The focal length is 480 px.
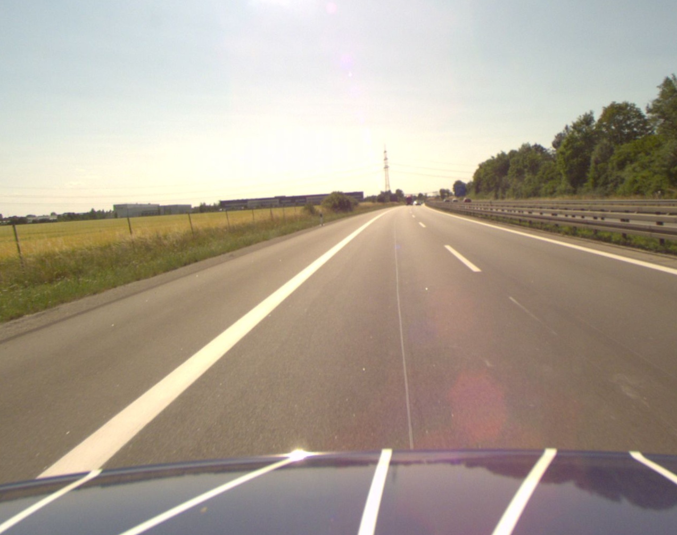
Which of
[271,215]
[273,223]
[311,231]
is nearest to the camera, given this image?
[311,231]

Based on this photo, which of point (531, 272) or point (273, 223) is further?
point (273, 223)

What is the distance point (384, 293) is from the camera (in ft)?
28.8

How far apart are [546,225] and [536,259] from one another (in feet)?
33.7

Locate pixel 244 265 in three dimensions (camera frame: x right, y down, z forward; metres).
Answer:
(-2.49, -0.12, 13.77)

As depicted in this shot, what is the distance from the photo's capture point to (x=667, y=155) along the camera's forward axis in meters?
40.7

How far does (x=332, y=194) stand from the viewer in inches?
2719

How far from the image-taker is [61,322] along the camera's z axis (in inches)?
317

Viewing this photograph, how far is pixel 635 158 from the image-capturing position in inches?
1974

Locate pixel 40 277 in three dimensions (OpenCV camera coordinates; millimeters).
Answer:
(-6949, 144, 12367)

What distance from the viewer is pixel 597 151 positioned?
57.7 m

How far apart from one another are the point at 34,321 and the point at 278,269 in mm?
5326

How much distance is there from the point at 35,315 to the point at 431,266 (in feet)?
26.2

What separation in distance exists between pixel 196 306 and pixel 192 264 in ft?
21.5

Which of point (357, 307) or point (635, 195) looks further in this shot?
point (635, 195)

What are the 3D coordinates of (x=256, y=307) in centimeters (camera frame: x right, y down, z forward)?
(-127, 60, 814)

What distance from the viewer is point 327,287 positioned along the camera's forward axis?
9599mm

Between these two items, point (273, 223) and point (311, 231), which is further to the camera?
point (273, 223)

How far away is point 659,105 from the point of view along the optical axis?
4082 cm

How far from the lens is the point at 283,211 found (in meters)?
38.6

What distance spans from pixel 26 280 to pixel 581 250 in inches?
573

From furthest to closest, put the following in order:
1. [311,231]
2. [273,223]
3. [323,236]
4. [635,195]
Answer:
1. [635,195]
2. [273,223]
3. [311,231]
4. [323,236]

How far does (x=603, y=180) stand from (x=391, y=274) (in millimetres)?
55049
